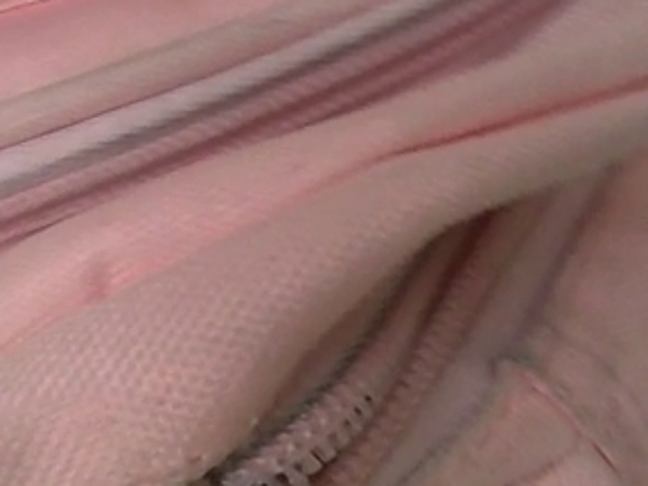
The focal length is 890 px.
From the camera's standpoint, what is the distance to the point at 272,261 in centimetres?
8.1

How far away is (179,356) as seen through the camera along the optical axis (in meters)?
0.075

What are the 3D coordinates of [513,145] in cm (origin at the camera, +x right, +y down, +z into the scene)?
(1.8, -0.9, 9.0)

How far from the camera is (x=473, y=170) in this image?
0.088m

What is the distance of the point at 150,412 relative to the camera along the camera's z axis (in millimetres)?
74

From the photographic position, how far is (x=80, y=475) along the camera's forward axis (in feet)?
0.242

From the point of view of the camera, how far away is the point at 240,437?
0.254ft

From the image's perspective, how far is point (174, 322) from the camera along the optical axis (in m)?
0.076

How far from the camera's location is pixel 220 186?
0.093m

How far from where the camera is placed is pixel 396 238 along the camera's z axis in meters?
0.085
